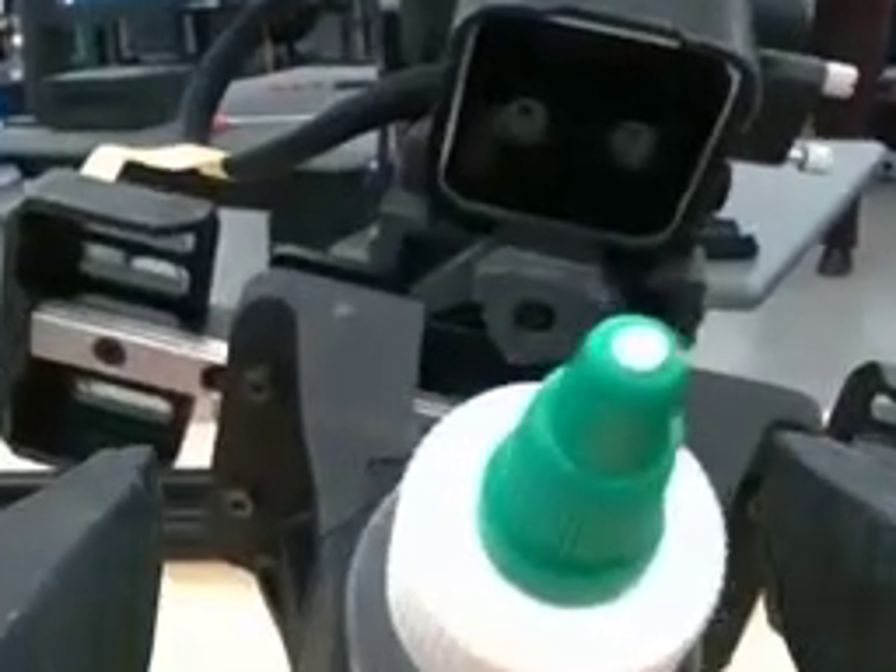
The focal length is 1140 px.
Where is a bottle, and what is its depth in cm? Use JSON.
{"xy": [554, 575], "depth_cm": 9.7}
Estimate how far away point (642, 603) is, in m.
0.099
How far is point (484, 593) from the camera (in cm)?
10.0
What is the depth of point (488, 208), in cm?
20.6
